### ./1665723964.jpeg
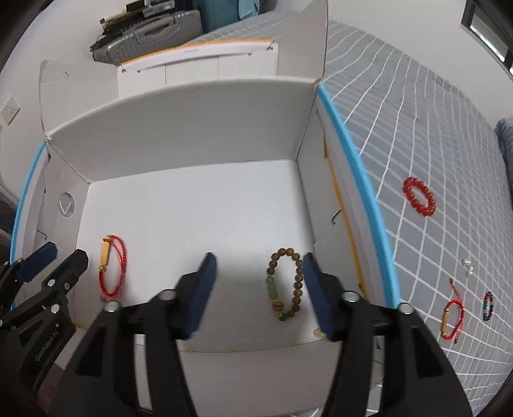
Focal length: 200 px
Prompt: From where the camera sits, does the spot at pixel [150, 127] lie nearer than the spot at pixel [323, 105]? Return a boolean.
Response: False

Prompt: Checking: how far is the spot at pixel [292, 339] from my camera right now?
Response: I'd say 16.7 cm.

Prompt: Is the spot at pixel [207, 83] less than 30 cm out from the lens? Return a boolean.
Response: True

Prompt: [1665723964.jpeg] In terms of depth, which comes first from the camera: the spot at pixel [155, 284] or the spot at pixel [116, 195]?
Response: The nearer one is the spot at pixel [155, 284].

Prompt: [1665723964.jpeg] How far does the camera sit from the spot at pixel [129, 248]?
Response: Around 19.5 cm.

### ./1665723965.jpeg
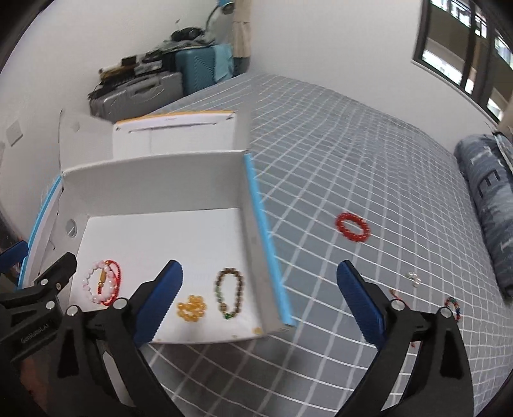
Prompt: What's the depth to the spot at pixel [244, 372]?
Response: Close to 18.2 cm.

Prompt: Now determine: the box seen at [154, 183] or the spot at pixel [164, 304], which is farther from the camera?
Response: Probably the box seen at [154, 183].

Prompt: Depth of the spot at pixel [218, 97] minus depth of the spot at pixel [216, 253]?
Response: Roughly 49.7 cm.

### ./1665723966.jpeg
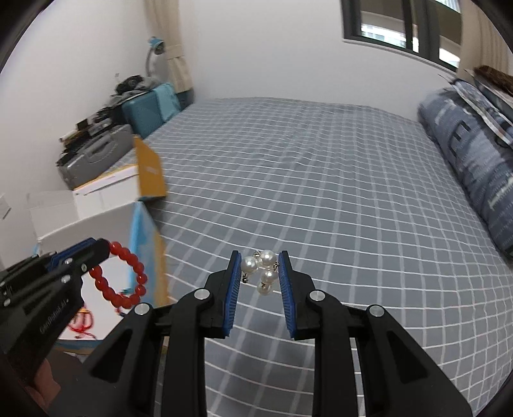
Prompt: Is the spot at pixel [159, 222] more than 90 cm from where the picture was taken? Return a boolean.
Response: False

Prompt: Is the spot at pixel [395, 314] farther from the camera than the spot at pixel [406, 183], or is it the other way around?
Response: The spot at pixel [406, 183], by depth.

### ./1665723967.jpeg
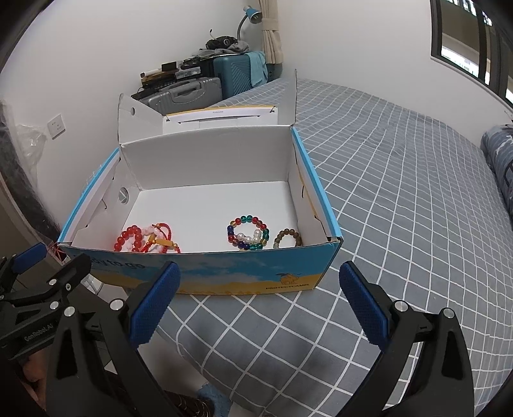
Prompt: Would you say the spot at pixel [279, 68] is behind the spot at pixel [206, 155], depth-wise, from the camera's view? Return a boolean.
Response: True

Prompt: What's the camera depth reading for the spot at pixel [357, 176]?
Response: Approximately 42.0 cm.

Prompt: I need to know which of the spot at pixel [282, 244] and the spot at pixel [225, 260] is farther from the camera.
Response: The spot at pixel [282, 244] is further away.

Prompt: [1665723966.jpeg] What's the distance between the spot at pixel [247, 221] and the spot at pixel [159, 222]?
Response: My estimate is 21.0 cm.

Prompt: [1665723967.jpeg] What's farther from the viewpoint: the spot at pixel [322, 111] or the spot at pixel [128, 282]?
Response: The spot at pixel [322, 111] is the more distant one.

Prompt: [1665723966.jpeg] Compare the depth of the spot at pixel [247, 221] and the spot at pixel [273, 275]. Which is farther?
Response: The spot at pixel [247, 221] is further away.

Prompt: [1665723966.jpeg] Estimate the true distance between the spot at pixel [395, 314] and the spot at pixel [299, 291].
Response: Looks like 28.4 cm.

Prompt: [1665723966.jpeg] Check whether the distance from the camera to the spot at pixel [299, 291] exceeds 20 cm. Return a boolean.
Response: False

